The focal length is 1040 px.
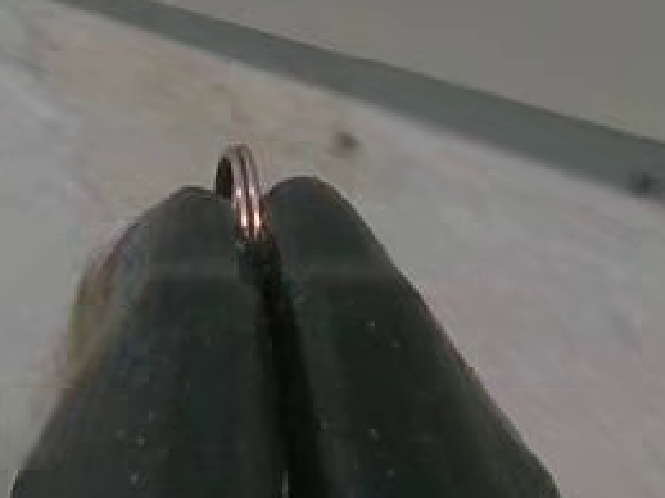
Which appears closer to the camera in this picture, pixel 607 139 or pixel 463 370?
pixel 463 370

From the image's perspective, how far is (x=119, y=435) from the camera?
6.4 centimetres

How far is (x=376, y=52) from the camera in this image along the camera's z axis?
0.194m

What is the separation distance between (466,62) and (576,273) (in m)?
0.044

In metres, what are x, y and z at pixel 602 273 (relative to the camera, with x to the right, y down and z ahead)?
(0.047, 0.004, 0.198)

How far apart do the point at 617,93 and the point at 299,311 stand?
0.378 ft

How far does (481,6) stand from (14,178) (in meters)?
0.135

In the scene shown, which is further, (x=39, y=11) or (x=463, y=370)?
(x=39, y=11)

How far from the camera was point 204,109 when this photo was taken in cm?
22.3

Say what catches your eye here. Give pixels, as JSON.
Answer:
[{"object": "key ring", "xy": [240, 186]}]

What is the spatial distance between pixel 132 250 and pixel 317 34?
120 mm

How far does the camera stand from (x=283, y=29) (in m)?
0.200

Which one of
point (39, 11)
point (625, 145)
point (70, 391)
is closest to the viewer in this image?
point (70, 391)

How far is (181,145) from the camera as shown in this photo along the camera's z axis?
23.0 centimetres

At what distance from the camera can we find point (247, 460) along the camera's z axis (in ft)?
0.209

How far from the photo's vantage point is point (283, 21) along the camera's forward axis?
0.655ft

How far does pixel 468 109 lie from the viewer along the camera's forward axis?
7.67 inches

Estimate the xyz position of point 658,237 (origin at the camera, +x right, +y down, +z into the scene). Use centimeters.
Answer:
(5.4, -0.2, 18.9)
